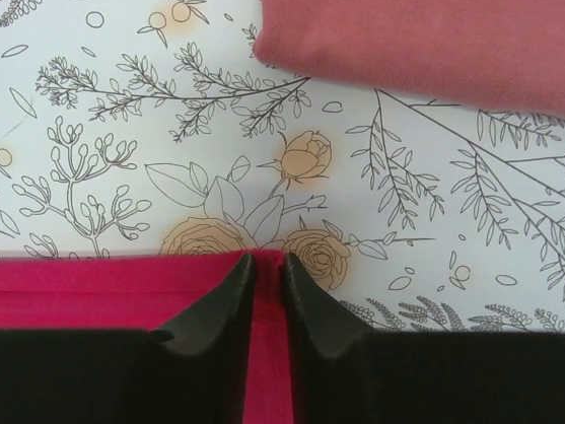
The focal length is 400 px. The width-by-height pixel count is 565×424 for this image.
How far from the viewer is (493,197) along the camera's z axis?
146 mm

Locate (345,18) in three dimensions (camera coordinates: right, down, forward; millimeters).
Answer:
(19, -58, 119)

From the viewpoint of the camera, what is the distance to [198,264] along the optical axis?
152 mm

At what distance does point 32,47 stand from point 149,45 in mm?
44

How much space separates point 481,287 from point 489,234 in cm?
2.1

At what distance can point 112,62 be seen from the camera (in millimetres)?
142

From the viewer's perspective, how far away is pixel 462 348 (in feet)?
0.109

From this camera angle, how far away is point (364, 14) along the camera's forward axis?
118 mm

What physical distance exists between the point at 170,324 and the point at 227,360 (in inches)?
0.84

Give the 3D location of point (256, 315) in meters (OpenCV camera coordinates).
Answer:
(-0.010, 0.040, 0.153)

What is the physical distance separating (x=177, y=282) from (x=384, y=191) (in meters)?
0.086

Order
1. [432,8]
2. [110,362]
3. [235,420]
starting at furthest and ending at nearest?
[432,8] > [235,420] > [110,362]

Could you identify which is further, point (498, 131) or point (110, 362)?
point (498, 131)

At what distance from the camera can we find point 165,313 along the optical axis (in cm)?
15.6

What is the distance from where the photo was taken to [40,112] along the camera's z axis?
0.480ft

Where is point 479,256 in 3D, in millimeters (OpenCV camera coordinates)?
(73, 16, 150)

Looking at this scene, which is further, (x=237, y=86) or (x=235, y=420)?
(x=237, y=86)

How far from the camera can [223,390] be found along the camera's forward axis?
62 mm

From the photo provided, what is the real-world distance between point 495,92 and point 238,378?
0.356ft

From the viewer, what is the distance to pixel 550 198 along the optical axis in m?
0.145

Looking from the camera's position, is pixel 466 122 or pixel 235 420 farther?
pixel 466 122

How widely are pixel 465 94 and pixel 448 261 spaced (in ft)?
0.200

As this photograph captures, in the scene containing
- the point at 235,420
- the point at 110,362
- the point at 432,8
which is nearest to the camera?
the point at 110,362
